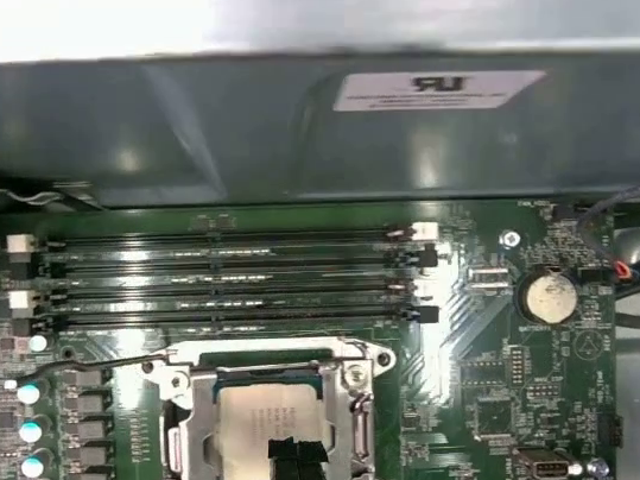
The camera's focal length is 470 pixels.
<question>If a reach ended at the round silver battery at pixel x=544, y=296 instead of the small flat square cpu at pixel x=251, y=418, which way must the arm go to fix it, right or left?</question>
<answer>Left</answer>
<question>After a 90-degree clockwise rotation of the image, is the round silver battery at pixel x=544, y=296 positioned above or below the small flat square cpu at pixel x=251, y=418?</question>
<answer>Below</answer>
